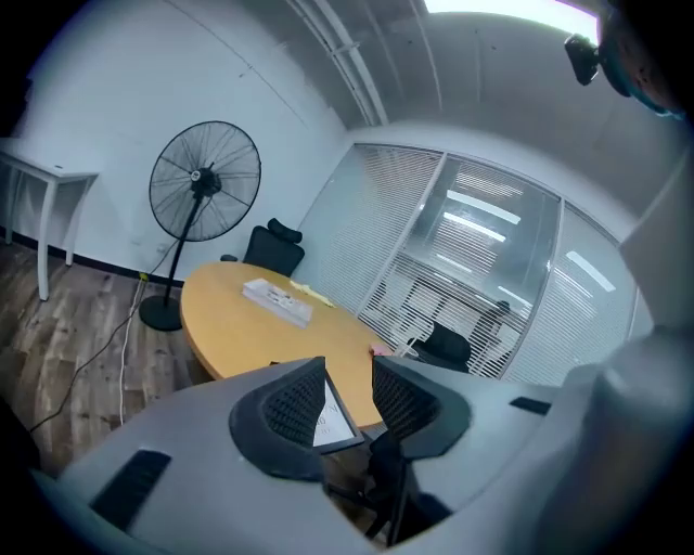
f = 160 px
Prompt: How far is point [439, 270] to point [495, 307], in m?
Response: Roughly 0.450 meters.

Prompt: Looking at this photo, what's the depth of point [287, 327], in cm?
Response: Roughly 51.0 centimeters.

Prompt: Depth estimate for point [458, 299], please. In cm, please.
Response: Roughly 96.1 centimeters.

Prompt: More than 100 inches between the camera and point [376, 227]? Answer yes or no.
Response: No.

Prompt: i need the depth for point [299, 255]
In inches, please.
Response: Roughly 59.1 inches.

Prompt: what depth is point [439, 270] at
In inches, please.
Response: Roughly 41.4 inches.

